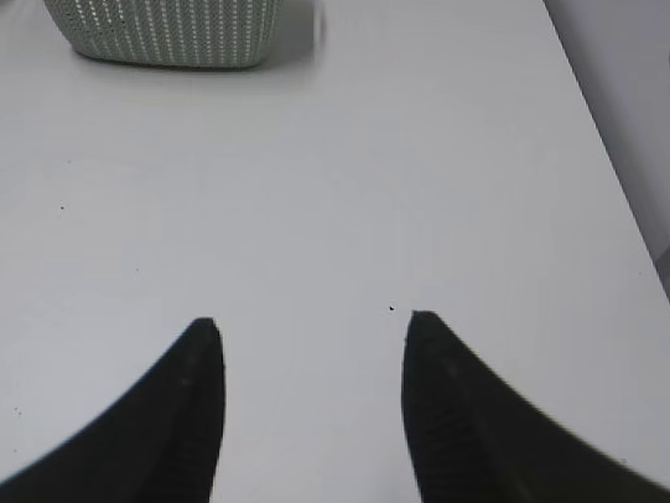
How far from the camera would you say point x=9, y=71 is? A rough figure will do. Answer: Depth: 494 mm.
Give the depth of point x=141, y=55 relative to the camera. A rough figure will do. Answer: I'd estimate 495 mm.
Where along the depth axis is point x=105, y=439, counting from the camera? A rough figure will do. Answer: Point x=105, y=439 sits about 76 mm away.
